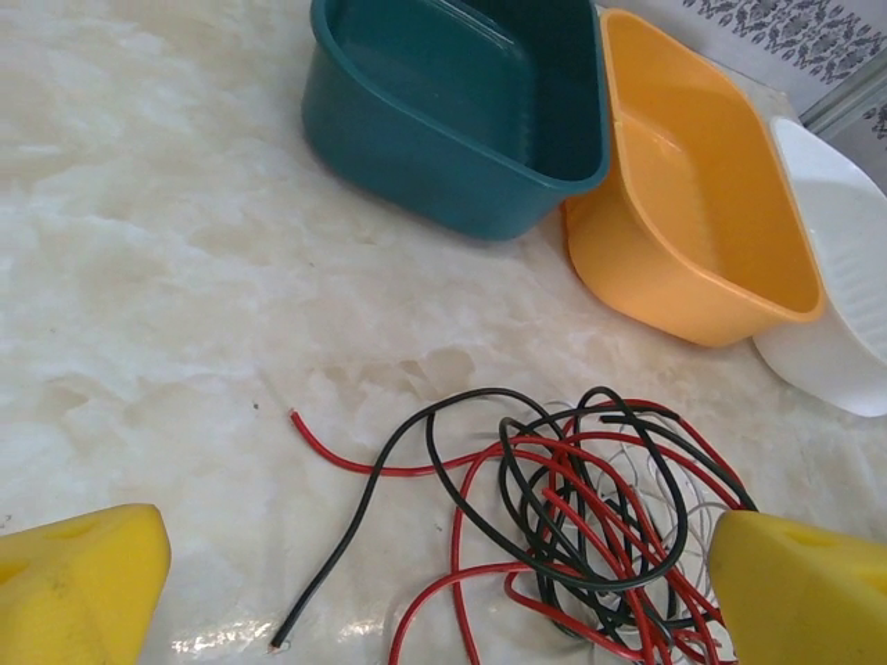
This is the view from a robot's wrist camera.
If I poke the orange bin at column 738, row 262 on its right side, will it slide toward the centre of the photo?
yes
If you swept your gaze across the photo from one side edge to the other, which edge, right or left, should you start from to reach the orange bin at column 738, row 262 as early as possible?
right
